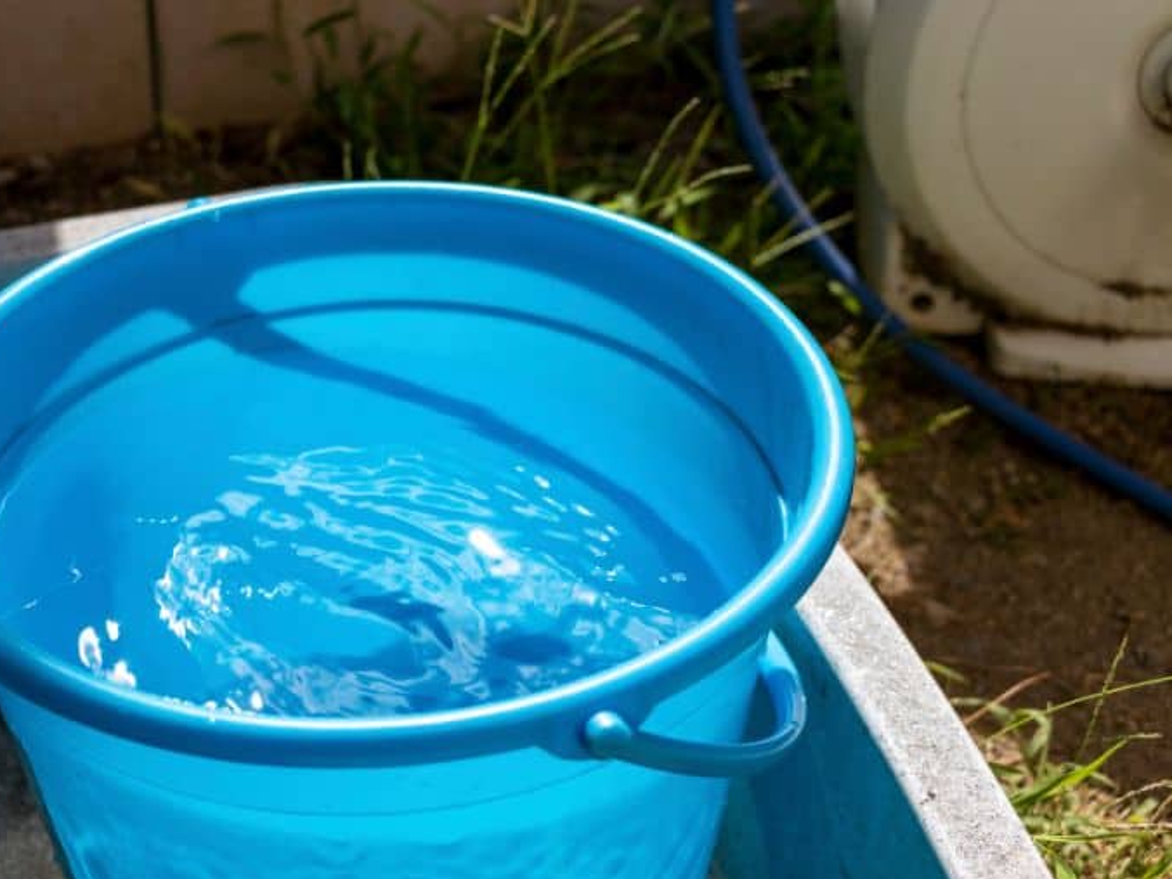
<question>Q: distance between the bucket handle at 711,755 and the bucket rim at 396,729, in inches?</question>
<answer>Estimated: 3.7 inches.</answer>
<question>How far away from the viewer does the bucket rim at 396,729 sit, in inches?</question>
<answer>I'd say 28.0 inches.</answer>
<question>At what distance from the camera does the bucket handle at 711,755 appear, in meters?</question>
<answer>About 0.740 meters.</answer>
